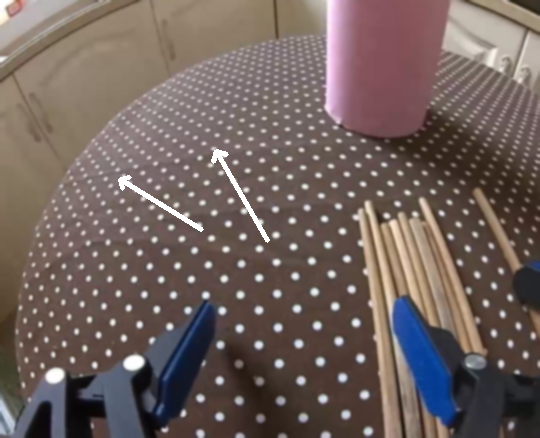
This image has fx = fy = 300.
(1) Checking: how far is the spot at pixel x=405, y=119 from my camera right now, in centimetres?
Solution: ~18.6 cm.
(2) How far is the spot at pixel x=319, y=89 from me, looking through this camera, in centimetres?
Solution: ~24.5 cm.
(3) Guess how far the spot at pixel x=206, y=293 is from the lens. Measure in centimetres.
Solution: ~14.1 cm.
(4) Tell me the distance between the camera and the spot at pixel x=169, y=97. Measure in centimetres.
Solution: ~26.9 cm.
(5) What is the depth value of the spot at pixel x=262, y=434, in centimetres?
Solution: ~9.9 cm.
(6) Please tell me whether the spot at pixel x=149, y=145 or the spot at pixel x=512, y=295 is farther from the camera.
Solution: The spot at pixel x=149, y=145.
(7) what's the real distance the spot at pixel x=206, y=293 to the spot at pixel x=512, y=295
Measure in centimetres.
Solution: ~16.2 cm.
